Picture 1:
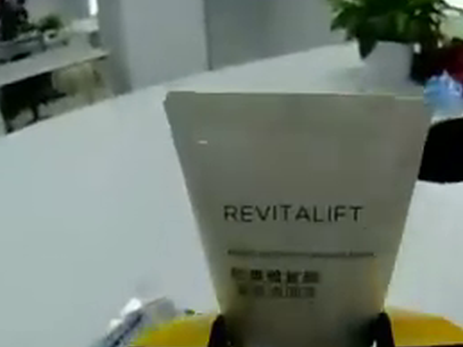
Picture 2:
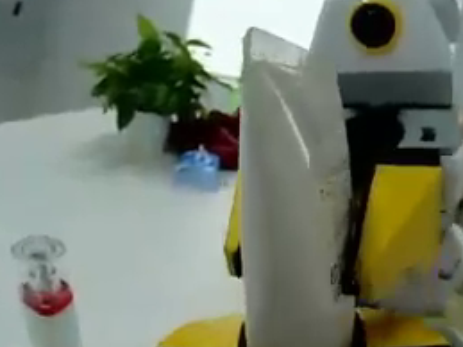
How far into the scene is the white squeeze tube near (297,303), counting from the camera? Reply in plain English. 79 mm or so.
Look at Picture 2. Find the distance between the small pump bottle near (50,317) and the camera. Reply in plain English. It's 257 mm away.
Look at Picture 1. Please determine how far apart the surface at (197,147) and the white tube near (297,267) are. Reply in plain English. approx 38 mm
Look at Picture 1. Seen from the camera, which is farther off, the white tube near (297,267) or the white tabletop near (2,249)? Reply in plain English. That would be the white tabletop.
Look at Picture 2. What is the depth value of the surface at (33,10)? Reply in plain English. 2592 mm from the camera.
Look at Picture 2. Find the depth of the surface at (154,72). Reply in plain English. I'd estimate 1014 mm.
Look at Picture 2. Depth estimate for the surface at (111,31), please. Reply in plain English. That's 2452 mm.
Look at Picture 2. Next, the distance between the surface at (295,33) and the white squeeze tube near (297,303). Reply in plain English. Roughly 2314 mm in a straight line.
